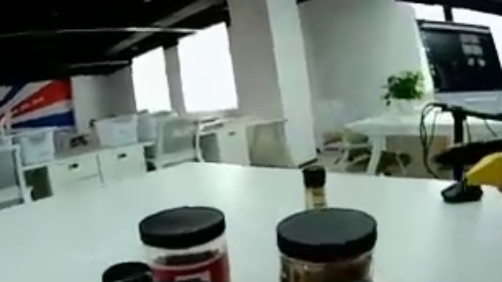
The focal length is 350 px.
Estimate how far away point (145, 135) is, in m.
2.89
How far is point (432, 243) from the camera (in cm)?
42.0
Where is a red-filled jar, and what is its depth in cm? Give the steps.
Position in the image: (182, 238)
Edge pixels: (145, 245), (225, 245)
Size in pixels = 225 - 145 = 80 px
Physical size ~ 7.3 cm
Depth = focal length * physical size / size in pixels = 350 * 7.3 / 80 = 31.9 cm
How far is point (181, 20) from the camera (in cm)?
572.8
